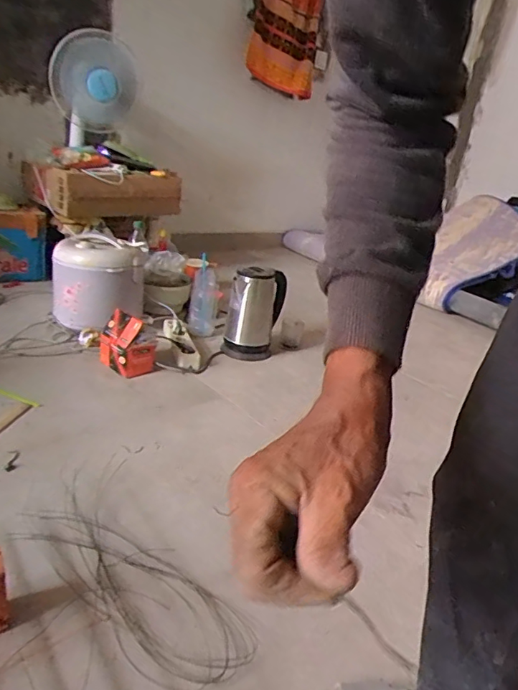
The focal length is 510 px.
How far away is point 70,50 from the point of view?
5.206ft

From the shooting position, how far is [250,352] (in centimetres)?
147.5

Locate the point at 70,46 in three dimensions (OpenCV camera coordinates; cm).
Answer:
(-58.9, -93.4, 158.8)

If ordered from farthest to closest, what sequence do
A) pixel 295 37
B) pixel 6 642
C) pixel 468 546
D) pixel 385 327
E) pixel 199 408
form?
pixel 295 37
pixel 199 408
pixel 6 642
pixel 468 546
pixel 385 327

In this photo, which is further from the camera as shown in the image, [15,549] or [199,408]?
[199,408]

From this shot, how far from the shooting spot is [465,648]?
1.471 feet

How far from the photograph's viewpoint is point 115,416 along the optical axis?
107.7cm

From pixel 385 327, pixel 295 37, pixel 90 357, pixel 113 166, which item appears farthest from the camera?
pixel 295 37

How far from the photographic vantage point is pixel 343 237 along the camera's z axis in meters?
0.329

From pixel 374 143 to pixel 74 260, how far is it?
3.733ft

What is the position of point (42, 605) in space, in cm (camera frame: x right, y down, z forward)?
(-27.9, 33.6, 65.5)

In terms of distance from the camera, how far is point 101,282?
1.351 meters

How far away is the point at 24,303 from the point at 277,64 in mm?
1382

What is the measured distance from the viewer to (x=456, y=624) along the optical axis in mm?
441

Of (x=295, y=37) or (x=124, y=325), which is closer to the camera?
(x=124, y=325)

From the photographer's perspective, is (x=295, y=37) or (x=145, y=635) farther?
(x=295, y=37)

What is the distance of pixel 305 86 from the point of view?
2.211m

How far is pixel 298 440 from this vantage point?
0.881ft

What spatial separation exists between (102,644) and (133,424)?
47.0 cm

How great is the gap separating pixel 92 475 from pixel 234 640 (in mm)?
378

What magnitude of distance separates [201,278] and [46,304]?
476mm

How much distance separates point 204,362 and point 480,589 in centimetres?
103.4

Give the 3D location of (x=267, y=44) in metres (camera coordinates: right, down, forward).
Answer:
(0.033, -1.201, 2.033)
